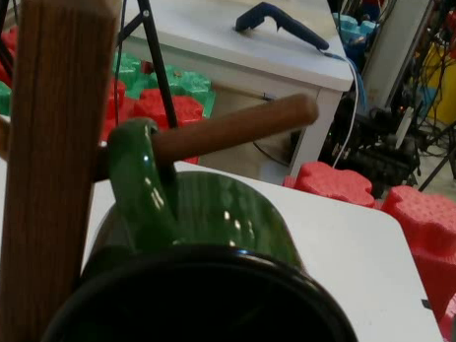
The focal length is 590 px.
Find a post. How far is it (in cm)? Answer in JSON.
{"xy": [66, 40], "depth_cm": 14.6}
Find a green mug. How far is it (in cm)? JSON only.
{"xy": [200, 247], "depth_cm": 15.0}
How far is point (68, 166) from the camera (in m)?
0.162
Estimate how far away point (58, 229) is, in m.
0.170
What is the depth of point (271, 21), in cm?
158.0
